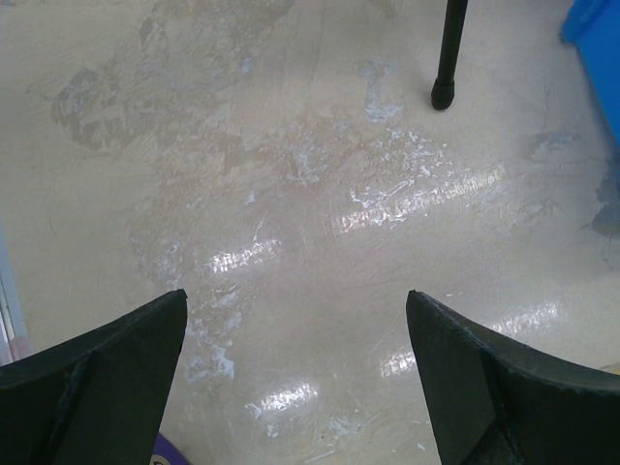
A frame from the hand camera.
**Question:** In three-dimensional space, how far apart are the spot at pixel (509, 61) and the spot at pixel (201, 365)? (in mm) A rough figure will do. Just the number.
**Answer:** 371

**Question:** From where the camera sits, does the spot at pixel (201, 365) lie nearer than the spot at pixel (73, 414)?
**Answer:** no

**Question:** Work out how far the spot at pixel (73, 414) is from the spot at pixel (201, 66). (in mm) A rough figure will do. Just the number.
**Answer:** 321

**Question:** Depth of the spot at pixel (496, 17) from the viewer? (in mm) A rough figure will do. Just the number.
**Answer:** 331

